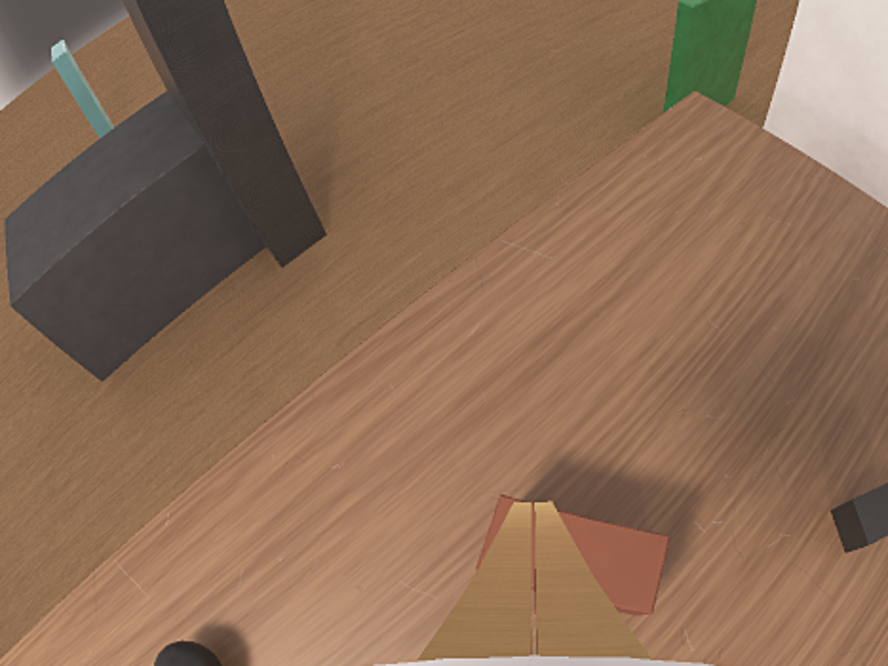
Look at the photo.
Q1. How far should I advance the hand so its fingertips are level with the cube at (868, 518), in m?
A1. 0.090 m.

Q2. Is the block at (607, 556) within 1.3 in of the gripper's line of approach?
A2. No.

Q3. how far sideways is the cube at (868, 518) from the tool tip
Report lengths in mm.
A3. 171 mm to the right.

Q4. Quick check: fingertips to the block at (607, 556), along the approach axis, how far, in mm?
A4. 72 mm.

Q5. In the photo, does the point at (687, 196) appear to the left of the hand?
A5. No.

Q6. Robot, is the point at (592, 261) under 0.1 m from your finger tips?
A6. No.

